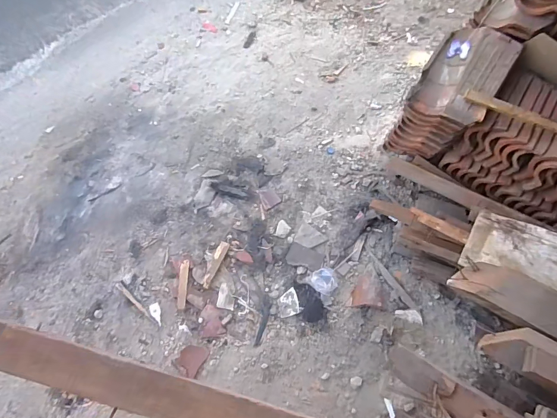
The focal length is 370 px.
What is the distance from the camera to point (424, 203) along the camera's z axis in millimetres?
1582

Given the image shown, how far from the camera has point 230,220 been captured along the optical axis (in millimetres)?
1545

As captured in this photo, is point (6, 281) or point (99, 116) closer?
point (6, 281)

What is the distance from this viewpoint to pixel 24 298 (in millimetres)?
1403

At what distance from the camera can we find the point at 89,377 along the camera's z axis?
51.6 centimetres

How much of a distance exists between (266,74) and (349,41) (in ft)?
1.632

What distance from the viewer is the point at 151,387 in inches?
20.83

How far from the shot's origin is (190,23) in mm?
2051

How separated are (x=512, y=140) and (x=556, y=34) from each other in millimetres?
354

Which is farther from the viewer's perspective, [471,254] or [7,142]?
[7,142]

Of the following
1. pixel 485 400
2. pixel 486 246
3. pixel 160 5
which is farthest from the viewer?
pixel 160 5

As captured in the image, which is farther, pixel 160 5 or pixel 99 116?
pixel 160 5

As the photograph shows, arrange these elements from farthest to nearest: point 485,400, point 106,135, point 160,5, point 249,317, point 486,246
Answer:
1. point 160,5
2. point 106,135
3. point 249,317
4. point 486,246
5. point 485,400

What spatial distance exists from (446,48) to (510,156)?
1.408 ft

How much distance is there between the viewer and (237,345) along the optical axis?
1354 millimetres

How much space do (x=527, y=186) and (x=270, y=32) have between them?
4.783 ft

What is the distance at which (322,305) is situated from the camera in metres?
1.391

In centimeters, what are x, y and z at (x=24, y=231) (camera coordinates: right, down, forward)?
(-104.7, 9.5, 153.6)

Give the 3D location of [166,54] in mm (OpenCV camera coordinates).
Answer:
(-591, -814, 1961)

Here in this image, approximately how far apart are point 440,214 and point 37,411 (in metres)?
1.606

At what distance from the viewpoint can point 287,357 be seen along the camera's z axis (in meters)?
1.346

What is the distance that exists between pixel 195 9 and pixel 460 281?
195.3cm

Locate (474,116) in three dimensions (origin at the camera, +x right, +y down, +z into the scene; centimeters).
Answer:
(62.3, -29.4, 118.1)
